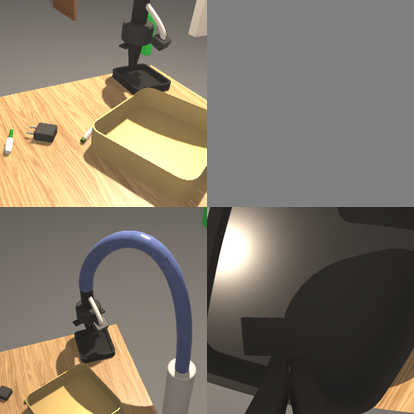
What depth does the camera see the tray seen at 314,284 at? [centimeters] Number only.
11.4
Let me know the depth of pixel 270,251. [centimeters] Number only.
10.7
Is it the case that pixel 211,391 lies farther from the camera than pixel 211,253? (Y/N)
Y
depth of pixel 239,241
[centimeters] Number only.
10.4
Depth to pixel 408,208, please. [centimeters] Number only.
10.2
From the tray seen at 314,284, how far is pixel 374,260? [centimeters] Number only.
3.3
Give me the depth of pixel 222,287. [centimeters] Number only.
11.2
